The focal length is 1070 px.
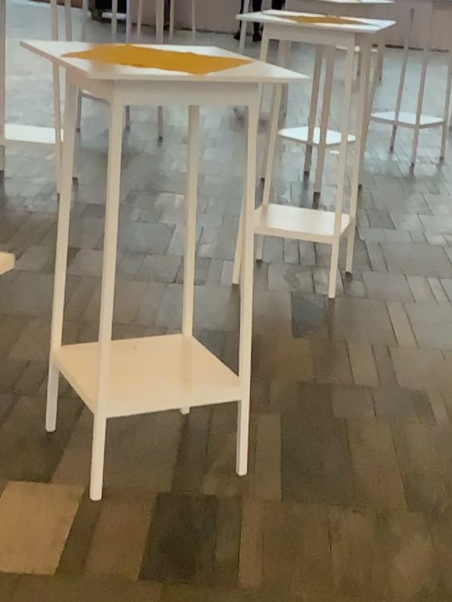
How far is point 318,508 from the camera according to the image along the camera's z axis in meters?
3.05

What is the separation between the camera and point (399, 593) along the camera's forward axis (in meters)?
2.66

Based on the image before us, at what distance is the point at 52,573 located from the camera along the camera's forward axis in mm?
2674

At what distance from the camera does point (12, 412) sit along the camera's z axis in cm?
355

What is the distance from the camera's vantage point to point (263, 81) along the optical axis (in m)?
2.70

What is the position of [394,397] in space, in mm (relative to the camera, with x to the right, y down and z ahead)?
(611, 351, 3841)

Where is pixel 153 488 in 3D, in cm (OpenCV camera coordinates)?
(-21, 55, 310)

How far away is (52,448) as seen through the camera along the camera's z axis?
10.8 feet

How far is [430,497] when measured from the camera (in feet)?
10.3

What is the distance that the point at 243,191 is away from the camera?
306 centimetres

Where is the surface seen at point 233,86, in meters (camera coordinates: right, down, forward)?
(0.02, -0.54, 2.72)

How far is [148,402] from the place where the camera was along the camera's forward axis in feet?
9.58
